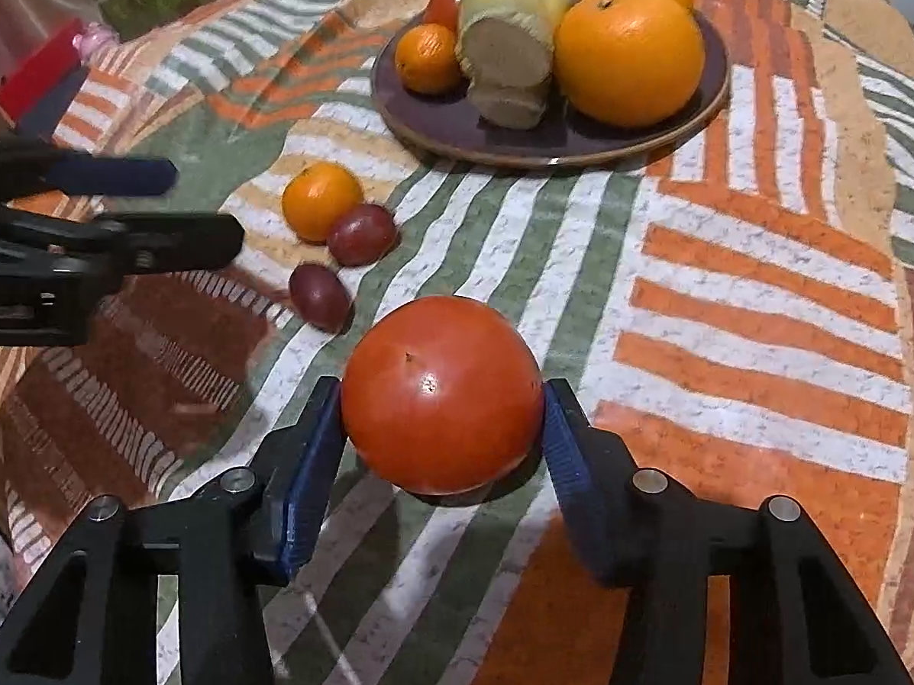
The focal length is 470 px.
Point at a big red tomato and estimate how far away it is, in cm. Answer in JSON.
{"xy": [442, 385], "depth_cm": 9.8}
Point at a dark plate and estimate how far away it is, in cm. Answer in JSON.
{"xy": [442, 123], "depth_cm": 21.2}
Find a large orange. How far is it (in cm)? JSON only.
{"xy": [628, 51], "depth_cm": 15.2}
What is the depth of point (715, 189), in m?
0.153
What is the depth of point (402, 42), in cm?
22.0
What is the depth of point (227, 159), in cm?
25.7
